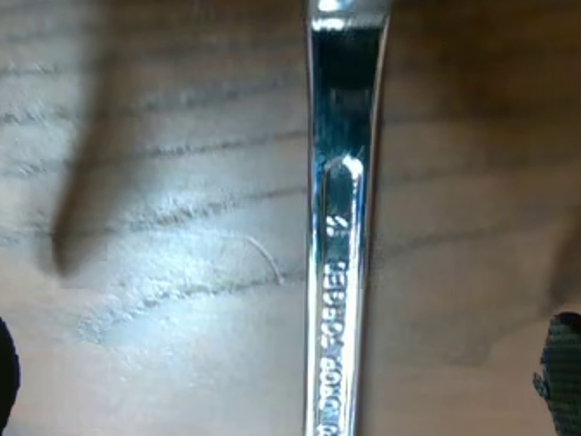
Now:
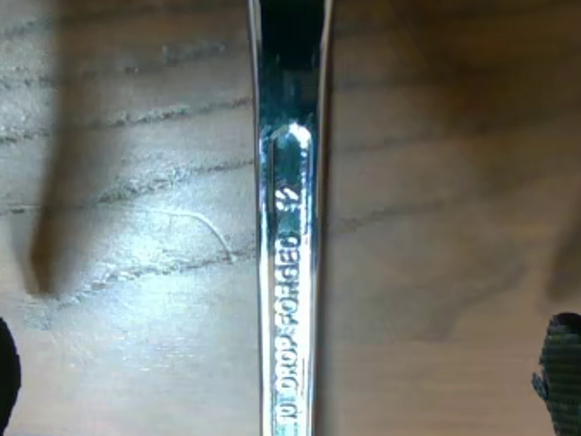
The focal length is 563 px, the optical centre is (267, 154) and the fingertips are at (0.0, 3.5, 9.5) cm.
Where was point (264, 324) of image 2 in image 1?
[311, 344]
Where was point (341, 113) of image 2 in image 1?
[388, 146]
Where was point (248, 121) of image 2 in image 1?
[301, 152]
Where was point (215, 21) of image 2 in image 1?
[272, 60]
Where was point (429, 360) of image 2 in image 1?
[465, 385]
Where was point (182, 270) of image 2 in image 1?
[231, 290]
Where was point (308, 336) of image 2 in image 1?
[352, 357]
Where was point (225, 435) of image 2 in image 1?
out of view
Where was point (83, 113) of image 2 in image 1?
[145, 141]
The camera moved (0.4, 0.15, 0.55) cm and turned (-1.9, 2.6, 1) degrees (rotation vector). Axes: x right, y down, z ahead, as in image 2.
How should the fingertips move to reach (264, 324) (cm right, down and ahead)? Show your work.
Same point in image 1: (311, 344)
Lens distortion: small
With the camera's turn undone = (311, 344) rotated by (1.9, -2.6, -1) degrees = (288, 322)
Disparity in x = 288 − 264 = 24 px
Pixels from centre = 288 − 267 = 21 px
Depth = (focal length × move right − pixels from centre × move ahead) ÷ disparity = (563 × 0.4 − 21 × 0.55) ÷ 24 = (225.2 − 11.55) ÷ 24 = 213.65 ÷ 24 = 8.9 cm
Right of the camera = (x − centre x) × depth ÷ focal length = (264 − 267) × 8.9 ÷ 563 = 0.0 cm
Down from the camera = (y − centre y) × depth ÷ focal length = (324 − 154) × 8.9 ÷ 563 = 2.7 cm
Offset = (right, down, depth) − fingertips = (0.0, 2.7, 8.9) − (0.0, 3.5, 9.5) = (0.0, -0.8, -0.6) cm
Is that point where the fingertips would close? yes
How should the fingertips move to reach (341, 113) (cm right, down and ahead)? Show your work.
Same point in image 1: (388, 146)
Lens distortion: small
With the camera's turn undone = (388, 146) rotated by (1.9, -2.6, -1) degrees = (361, 126)
Disparity in x = 361 − 341 = 20 px
Pixels from centre = 361 − 267 = 94 px
Depth = (focal length × move right − pixels from centre × move ahead) ÷ disparity = (563 × 0.4 − 94 × 0.55) ÷ 20 = (225.2 − 51.7) ÷ 20 = 173.5 ÷ 20 = 8.7 cm
Right of the camera = (x − centre x) × depth ÷ focal length = (341 − 267) × 8.7 ÷ 563 = 1.1 cm
Down from the camera = (y − centre y) × depth ÷ focal length = (113 − 154) × 8.7 ÷ 563 = -0.6 cm
Offset = (right, down, depth) − fingertips = (1.1, -0.6, 8.7) − (0.0, 3.5, 9.5) = (1.1, -4.1, -0.8) cm
Is that point where the fingertips would close? no
